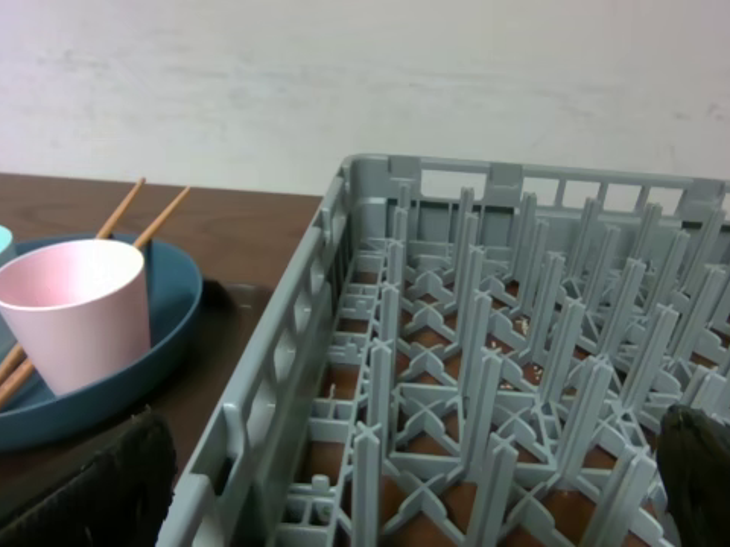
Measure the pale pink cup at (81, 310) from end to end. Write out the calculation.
Physical size: about 8.8 cm
Endpoints: (52, 245), (110, 374)
Size in pixels = sqrt((110 - 52)^2 + (374 - 245)^2) = 141 px
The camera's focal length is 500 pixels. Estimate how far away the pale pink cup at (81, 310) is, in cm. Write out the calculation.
Distance = focal length * physical size / size in pixels = 500 * 8.8 / 141 = 31.2 cm
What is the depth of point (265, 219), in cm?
55.6
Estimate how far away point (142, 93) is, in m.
0.567
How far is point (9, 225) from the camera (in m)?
0.510
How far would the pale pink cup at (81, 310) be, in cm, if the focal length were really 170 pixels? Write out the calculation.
Distance = focal length * physical size / size in pixels = 170 * 8.8 / 141 = 10.6 cm
